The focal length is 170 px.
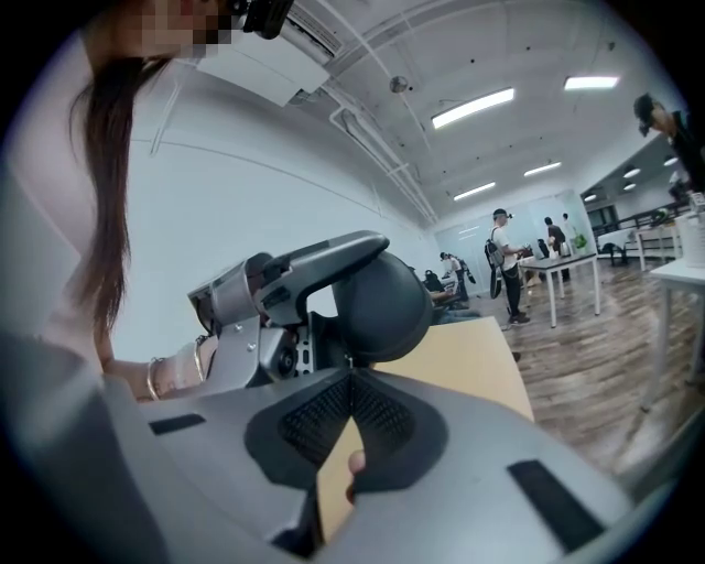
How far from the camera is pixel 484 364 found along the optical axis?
388mm

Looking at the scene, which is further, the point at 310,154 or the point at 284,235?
the point at 310,154

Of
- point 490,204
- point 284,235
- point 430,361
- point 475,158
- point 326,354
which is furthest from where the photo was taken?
point 490,204

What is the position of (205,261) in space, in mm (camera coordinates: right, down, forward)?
(-738, -117, 669)

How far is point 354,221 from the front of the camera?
6.009 ft

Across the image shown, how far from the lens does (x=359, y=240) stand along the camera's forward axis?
119 mm

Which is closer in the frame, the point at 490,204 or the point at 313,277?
the point at 313,277

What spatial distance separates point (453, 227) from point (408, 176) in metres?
2.929

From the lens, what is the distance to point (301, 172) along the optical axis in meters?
1.339

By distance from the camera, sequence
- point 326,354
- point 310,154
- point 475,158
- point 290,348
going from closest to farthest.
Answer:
point 290,348 < point 326,354 < point 310,154 < point 475,158

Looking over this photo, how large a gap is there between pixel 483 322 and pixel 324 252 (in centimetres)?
89.0

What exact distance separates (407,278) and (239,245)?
3.313ft

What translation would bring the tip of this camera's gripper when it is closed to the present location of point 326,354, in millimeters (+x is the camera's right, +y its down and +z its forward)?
(-17, 8, 34)

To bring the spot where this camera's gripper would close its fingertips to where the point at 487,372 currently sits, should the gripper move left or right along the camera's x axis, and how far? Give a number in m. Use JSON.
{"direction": "right", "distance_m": 0.367}

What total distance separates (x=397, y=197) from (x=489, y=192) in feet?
9.998

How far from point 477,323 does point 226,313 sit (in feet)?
3.072

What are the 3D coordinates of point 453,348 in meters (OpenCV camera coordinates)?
(0.381, 0.242, 0.556)

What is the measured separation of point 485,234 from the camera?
13.045 feet

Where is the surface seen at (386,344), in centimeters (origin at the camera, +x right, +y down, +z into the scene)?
(2.1, 3.8, 10.2)

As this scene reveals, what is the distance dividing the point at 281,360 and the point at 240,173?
1342mm

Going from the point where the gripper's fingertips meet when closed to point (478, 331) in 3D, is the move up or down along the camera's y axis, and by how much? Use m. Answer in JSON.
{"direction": "down", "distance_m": 0.149}

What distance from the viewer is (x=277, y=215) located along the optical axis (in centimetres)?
106.3

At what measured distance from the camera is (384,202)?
2.802m

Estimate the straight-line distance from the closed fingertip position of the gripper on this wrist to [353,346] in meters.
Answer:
0.013

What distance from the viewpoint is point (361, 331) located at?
0.355 ft

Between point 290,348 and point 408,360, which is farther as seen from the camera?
point 408,360

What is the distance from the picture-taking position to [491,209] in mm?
3746
